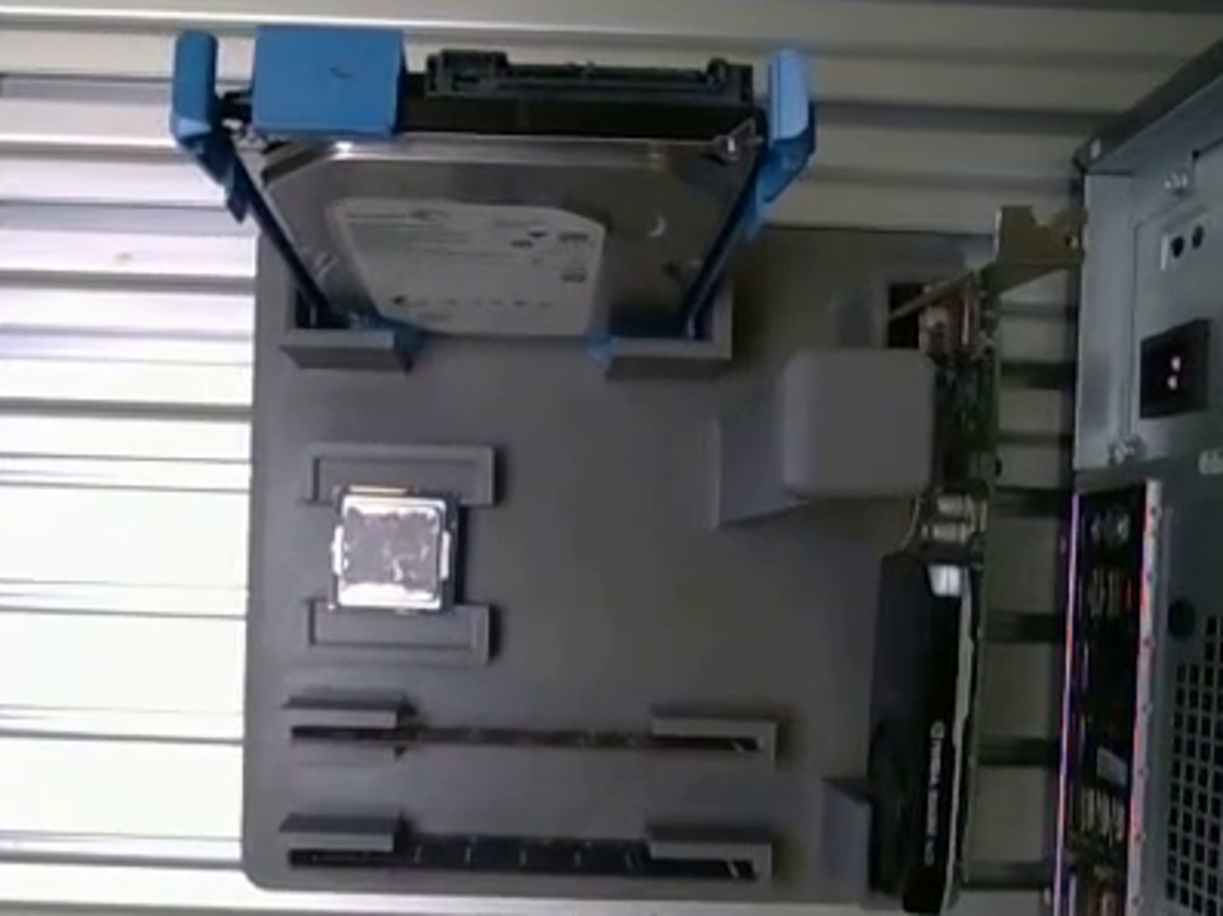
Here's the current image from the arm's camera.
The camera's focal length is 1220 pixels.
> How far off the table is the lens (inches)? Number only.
14.9
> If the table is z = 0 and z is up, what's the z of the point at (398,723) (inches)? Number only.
0.9
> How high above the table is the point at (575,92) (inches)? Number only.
6.1
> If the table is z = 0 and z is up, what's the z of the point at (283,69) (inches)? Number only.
6.2
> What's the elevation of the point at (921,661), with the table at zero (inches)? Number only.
3.0
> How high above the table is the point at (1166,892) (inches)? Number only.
2.7
